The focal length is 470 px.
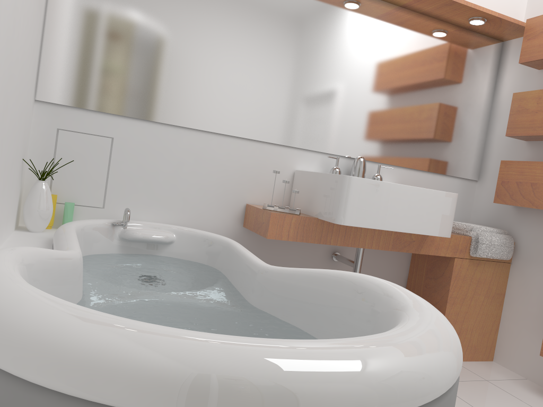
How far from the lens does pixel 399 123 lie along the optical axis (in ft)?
8.99

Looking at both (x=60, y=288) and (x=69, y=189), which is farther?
(x=69, y=189)

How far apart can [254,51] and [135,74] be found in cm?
60

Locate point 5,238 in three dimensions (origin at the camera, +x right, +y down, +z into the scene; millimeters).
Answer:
(-962, 125, 1697)

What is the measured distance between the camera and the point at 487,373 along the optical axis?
8.29 feet

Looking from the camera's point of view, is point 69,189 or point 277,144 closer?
point 69,189

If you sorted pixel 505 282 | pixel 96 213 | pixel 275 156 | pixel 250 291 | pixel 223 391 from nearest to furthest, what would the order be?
pixel 223 391
pixel 250 291
pixel 96 213
pixel 275 156
pixel 505 282

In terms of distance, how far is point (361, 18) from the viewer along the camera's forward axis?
2.58 metres

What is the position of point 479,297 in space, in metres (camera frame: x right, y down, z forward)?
(1.17, 0.53, 2.65)

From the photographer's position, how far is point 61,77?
6.80 feet

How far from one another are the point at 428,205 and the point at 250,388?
1.84 metres

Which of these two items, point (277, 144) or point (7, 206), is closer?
point (7, 206)

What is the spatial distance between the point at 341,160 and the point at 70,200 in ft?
4.65

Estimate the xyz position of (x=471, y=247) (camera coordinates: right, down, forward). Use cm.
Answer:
(109, 24, 257)

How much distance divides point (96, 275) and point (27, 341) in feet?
3.63

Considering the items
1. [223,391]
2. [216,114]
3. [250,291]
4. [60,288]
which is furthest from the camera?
[216,114]

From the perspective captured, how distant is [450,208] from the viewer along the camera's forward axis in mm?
2265

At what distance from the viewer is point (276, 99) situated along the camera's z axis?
245 centimetres

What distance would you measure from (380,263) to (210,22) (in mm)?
1646

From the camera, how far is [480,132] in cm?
297

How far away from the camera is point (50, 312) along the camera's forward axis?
2.02 ft

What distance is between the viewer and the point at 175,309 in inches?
55.0

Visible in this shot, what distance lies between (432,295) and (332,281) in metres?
1.57
